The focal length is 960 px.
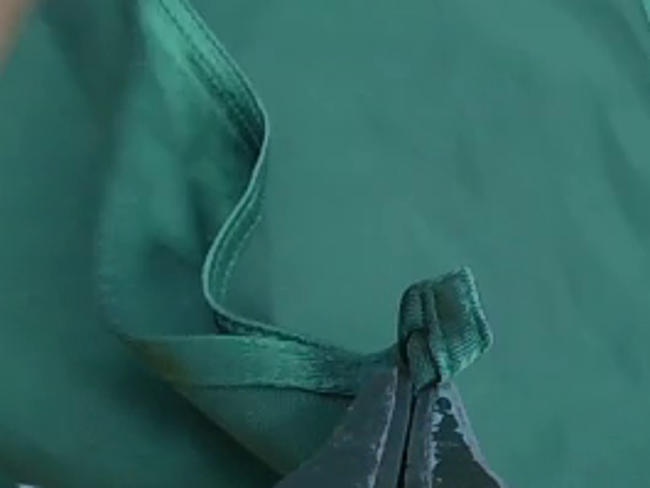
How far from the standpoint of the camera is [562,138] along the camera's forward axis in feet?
1.183

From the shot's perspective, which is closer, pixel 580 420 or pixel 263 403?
pixel 263 403

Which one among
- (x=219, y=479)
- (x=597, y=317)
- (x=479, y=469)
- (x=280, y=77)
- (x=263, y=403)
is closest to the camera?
(x=479, y=469)

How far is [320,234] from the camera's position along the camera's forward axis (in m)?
0.302

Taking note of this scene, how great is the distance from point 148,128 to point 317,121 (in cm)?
5.8

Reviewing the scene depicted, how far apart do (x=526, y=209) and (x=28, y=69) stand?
0.172 meters

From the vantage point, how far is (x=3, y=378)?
24.6 centimetres

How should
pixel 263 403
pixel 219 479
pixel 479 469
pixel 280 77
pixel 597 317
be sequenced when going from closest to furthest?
1. pixel 479 469
2. pixel 263 403
3. pixel 219 479
4. pixel 280 77
5. pixel 597 317

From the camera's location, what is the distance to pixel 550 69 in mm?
366

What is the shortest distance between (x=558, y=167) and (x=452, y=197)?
5.3 cm

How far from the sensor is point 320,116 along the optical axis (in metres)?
0.312

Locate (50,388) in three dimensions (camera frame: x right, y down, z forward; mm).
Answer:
(-67, 36, 250)

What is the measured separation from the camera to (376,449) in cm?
11.0

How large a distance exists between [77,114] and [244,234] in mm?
56

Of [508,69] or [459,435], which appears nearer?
[459,435]

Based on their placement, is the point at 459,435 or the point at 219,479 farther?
the point at 219,479

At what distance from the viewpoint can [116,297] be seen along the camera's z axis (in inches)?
10.09

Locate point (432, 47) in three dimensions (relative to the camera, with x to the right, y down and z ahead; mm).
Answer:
(39, -70, 341)

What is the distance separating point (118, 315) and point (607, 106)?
219mm

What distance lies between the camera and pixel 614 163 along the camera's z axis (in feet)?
1.211

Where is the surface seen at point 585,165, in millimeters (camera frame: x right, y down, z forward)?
(101, -30, 362)

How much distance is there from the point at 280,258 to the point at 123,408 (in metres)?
0.065

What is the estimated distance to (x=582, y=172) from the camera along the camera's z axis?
36.0 cm
